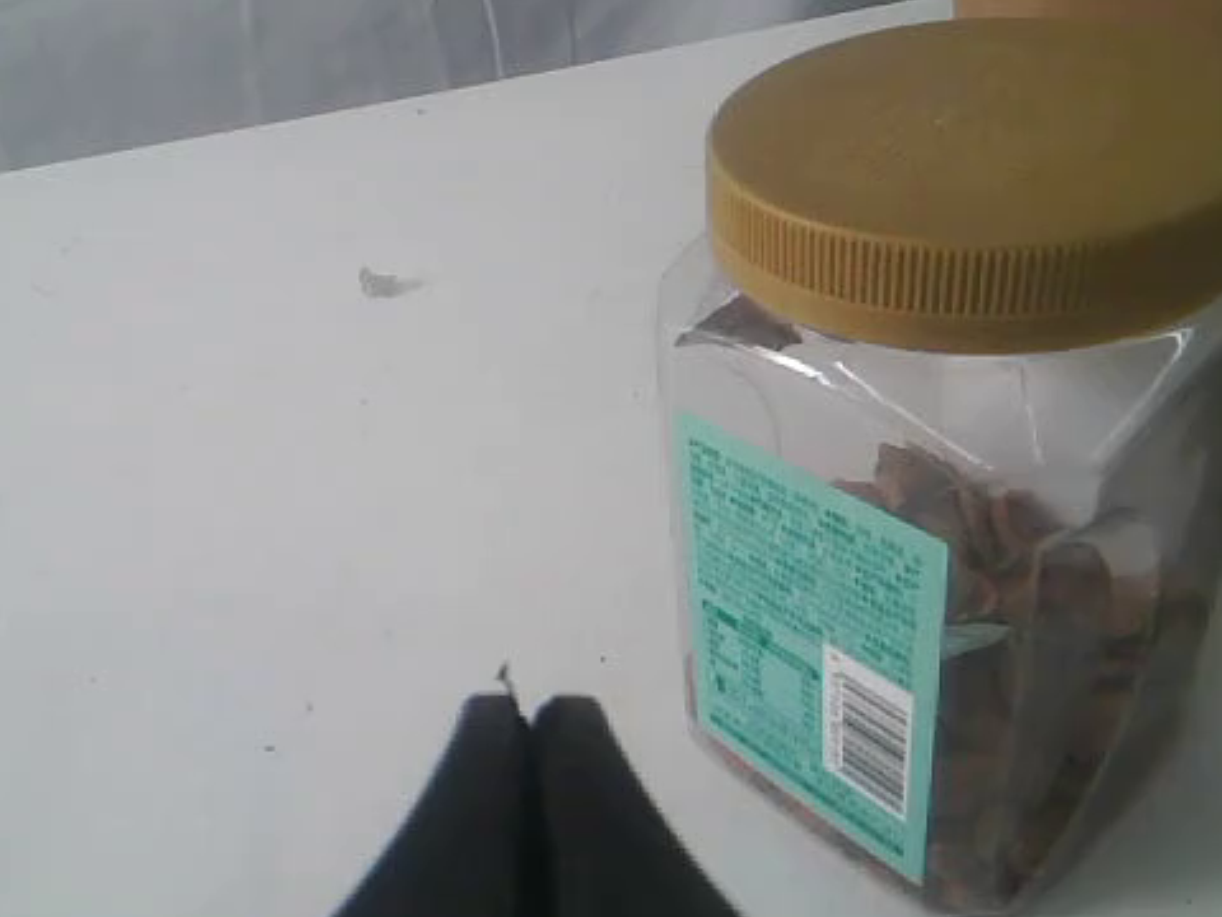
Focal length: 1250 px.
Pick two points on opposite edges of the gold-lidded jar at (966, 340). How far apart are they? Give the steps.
Actual size: about 17.1 cm
Edge pixels: (833, 835), (1053, 21)
Apparent size = sqrt((1053 - 833)^2 + (835 - 21)^2) = 843 px
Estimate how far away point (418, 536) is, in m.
0.396
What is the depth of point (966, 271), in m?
0.182
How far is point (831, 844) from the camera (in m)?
0.285
